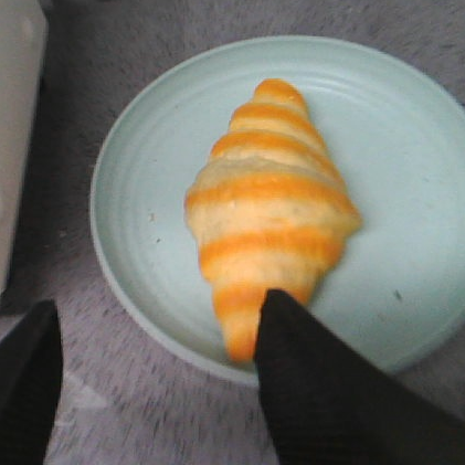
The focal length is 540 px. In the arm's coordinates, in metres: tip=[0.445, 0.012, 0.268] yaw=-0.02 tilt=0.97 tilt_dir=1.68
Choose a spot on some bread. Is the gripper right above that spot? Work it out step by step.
Bread: pixel (273, 211)
Where the gripper would land: (233, 449)
Gap right in the picture ≈ 0.032 m
Gap up in the picture ≈ 0.091 m
Picture right, in the arm's axes = (cos(yaw), sin(yaw)) = (cos(-0.02), sin(-0.02)) = (1.000, -0.020)
Picture up, in the arm's axes = (-sin(yaw), cos(yaw)) = (0.020, 1.000)
Move = gap right * picture right + gap up * picture up = 0.032 * (1.000, -0.020) + 0.091 * (0.020, 1.000) = (0.034, 0.090) m
Target = tip + move = (0.445, 0.012) + (0.034, 0.090) = (0.479, 0.102) m
Length of the move = sqrt(0.034^2 + 0.090^2) = 0.096 m
Lined up (within 0.02 m)? 0.096 >= 0.02, so no
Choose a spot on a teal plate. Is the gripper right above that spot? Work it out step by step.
Teal plate: pixel (135, 211)
Where the gripper would land: (233, 449)
Gap right in the picture ≈ -0.041 m
Gap up in the picture ≈ 0.121 m
Picture right, in the arm's axes = (cos(yaw), sin(yaw)) = (cos(-0.02), sin(-0.02)) = (1.000, -0.020)
Picture up, in the arm's axes = (-sin(yaw), cos(yaw)) = (0.020, 1.000)
Move = gap right * picture right + gap up * picture up = -0.041 * (1.000, -0.020) + 0.121 * (0.020, 1.000) = (-0.039, 0.122) m
Target = tip + move = (0.445, 0.012) + (-0.039, 0.122) = (0.406, 0.134) m
Length of the move = sqrt((-0.039)^2 + 0.122^2) = 0.128 m
Lined up (within 0.02 m)? 0.128 >= 0.02, so no
